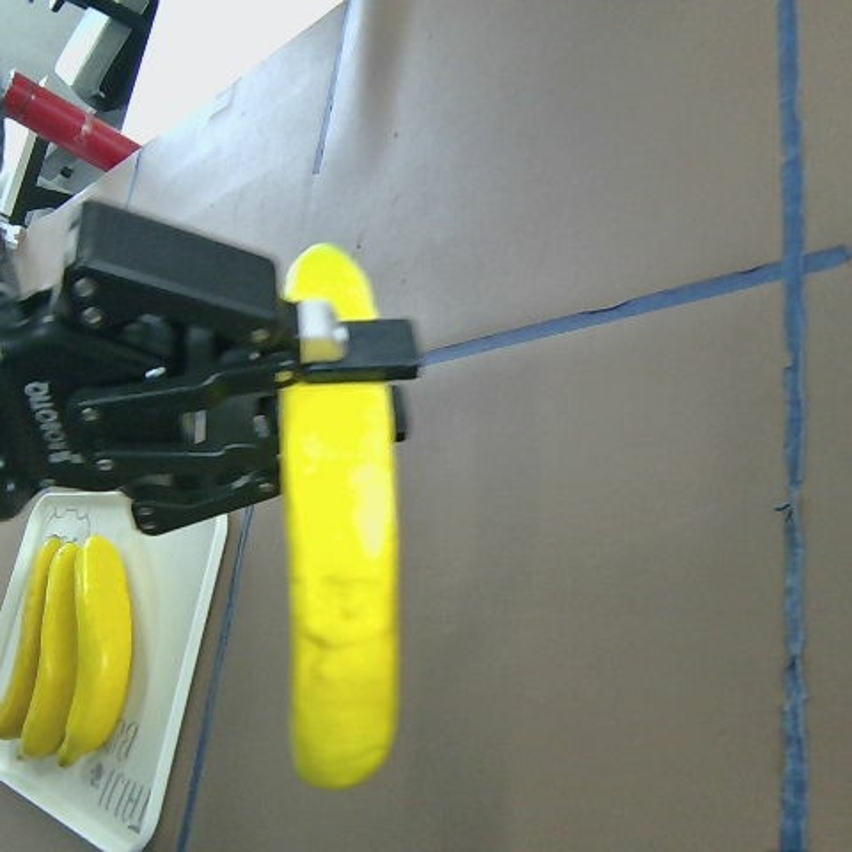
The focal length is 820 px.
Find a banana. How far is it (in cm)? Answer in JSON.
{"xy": [100, 572], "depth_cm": 69.4}
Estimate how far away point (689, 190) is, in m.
0.43
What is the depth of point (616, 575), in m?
0.39
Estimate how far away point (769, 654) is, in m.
0.33
